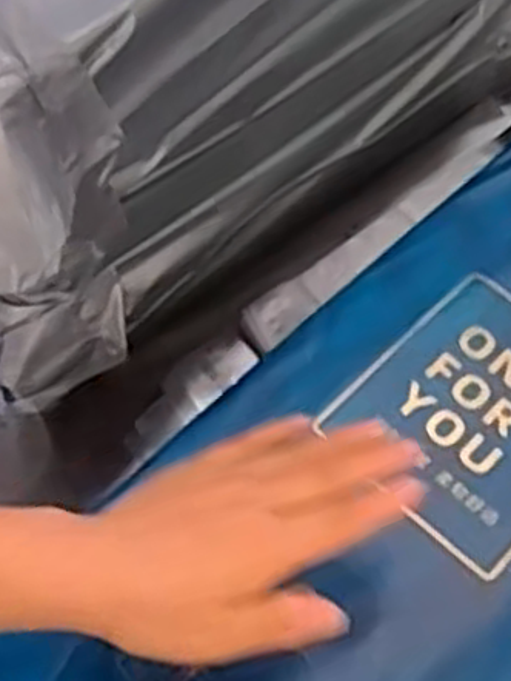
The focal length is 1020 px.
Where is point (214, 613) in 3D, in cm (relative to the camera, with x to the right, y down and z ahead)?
(-1.8, 11.2, 43.3)

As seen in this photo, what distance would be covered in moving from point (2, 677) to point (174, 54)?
321mm

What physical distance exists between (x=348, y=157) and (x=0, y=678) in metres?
0.46

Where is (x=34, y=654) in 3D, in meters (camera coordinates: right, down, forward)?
(-0.109, 0.153, 0.512)

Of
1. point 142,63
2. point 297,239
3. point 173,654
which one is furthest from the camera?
point 297,239

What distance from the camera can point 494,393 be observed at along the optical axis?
59.3 cm

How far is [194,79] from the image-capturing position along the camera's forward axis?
555 millimetres

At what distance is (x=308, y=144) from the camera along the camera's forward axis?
72.9 centimetres

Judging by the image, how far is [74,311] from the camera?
65.0 cm

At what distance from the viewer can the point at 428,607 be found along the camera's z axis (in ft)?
1.74

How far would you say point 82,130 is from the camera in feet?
1.58

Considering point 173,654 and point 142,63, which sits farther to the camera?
point 142,63

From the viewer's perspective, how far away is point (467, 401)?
1.937ft

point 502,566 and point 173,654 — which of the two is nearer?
point 173,654

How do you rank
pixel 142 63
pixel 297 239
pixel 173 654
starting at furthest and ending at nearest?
pixel 297 239
pixel 142 63
pixel 173 654

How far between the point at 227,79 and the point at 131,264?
14.2 cm

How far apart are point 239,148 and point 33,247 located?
0.785 feet

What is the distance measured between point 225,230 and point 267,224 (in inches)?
2.27

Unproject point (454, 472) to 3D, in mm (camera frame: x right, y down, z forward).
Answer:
(106, 69, 563)

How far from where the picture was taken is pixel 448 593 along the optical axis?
534 mm

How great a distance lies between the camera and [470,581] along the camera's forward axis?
21.16 inches

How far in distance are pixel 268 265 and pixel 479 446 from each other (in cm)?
27.3
